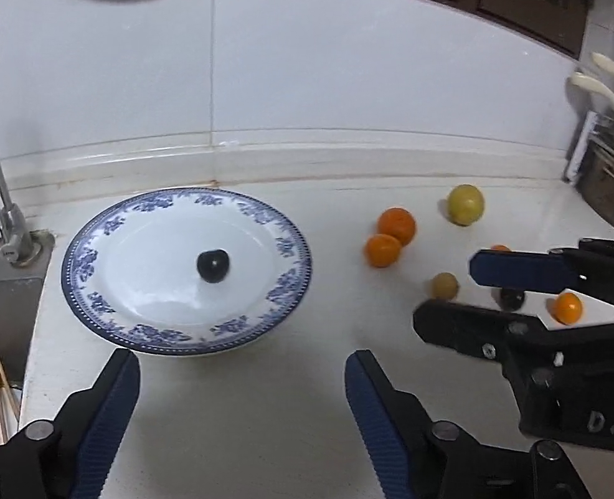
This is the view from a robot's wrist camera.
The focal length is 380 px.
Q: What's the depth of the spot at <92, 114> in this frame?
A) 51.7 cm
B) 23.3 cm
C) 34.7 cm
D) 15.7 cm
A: C
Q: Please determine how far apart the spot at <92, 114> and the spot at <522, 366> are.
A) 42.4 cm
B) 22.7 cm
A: A
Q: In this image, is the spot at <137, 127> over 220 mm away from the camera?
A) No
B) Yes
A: B
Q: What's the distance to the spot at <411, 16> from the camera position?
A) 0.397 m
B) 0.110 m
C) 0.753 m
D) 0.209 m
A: A
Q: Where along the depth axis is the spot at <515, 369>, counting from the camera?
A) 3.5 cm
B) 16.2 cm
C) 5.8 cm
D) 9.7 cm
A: D
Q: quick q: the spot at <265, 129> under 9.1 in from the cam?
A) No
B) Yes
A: A
